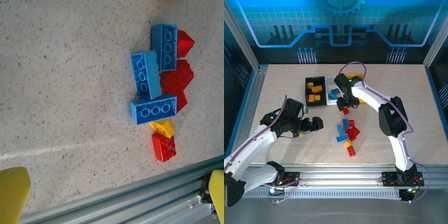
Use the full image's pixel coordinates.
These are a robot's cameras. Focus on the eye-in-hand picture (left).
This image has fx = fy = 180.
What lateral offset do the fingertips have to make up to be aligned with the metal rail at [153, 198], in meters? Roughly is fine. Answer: right by 0.07 m
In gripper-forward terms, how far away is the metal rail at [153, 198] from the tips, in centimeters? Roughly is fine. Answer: 17 cm
